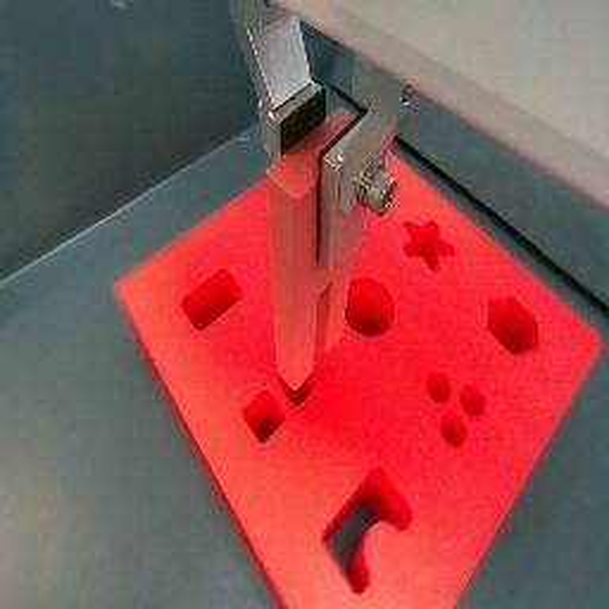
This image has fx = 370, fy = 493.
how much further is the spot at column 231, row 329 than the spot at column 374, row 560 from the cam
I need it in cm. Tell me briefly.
The spot at column 231, row 329 is 5.5 centimetres farther back.
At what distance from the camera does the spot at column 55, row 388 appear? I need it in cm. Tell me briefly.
Approximately 25.9 centimetres.
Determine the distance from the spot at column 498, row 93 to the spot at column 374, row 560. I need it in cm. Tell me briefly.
My estimate is 16.2 centimetres.
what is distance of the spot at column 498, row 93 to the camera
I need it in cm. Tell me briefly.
Close to 6.5 centimetres.
